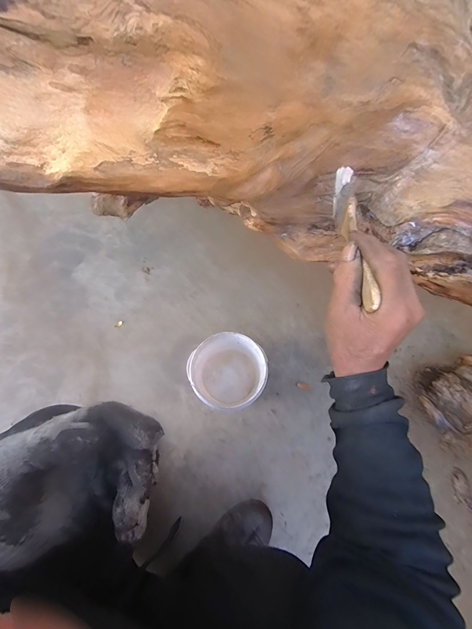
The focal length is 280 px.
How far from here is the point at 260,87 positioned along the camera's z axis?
22.5 cm

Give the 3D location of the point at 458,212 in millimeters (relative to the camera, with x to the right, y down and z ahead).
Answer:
(248, -114, 317)

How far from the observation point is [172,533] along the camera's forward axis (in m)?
0.57

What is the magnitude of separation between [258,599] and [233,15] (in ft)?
1.62

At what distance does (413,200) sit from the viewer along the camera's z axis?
34.2 cm

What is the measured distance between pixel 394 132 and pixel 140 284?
67.0 cm

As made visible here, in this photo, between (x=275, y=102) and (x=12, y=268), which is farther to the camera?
(x=12, y=268)

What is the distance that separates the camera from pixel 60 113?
0.18 metres

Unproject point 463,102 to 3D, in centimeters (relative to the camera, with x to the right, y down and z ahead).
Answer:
(24.4, -22.8, 30.5)

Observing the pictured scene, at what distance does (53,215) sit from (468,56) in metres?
1.04

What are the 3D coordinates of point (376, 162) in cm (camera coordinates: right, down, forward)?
(16.9, -18.4, 34.3)

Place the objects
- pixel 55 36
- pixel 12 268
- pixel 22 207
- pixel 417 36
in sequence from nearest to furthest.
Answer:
pixel 55 36
pixel 417 36
pixel 12 268
pixel 22 207

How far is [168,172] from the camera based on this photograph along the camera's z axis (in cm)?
24.0

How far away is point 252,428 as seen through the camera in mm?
709

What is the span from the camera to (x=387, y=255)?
0.786 ft

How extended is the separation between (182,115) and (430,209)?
0.968 feet

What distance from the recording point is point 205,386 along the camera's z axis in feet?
2.29

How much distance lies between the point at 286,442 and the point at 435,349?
0.47m

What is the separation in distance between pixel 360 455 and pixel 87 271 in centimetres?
80.1

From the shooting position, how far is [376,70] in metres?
0.27

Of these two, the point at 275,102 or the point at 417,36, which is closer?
the point at 275,102

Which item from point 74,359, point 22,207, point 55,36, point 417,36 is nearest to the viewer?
point 55,36

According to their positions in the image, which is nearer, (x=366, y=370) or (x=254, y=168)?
(x=366, y=370)
